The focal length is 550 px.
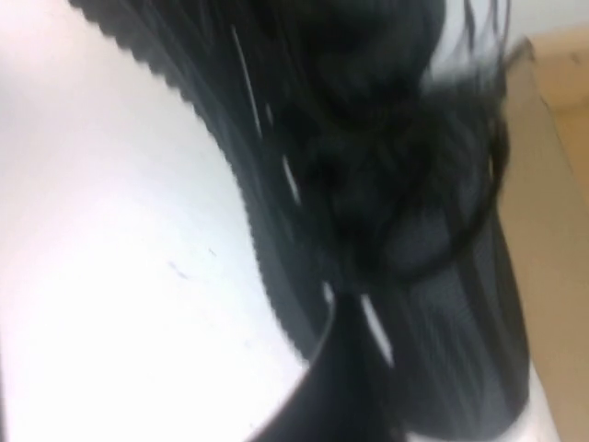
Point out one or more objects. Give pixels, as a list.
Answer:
- shoe (386, 184)
- box wall (552, 230)

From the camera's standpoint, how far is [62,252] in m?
0.405

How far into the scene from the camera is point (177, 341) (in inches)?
15.78

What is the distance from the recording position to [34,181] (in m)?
0.412

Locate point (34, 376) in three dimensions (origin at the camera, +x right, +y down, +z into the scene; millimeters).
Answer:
(-174, 103, 387)

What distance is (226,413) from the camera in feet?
1.283

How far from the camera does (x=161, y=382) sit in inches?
15.49

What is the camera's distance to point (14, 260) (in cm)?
40.1

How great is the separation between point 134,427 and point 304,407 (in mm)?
354

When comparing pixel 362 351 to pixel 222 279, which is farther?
pixel 222 279

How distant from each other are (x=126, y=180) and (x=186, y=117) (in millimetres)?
69

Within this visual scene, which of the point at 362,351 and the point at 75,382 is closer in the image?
the point at 362,351

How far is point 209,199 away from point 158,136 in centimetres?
6.4

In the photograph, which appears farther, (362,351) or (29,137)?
(29,137)

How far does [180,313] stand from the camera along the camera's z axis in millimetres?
405

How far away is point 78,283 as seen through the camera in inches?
15.86

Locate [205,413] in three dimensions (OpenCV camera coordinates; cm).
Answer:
(-5.7, 13.1, 39.0)

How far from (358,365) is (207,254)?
13.52 inches
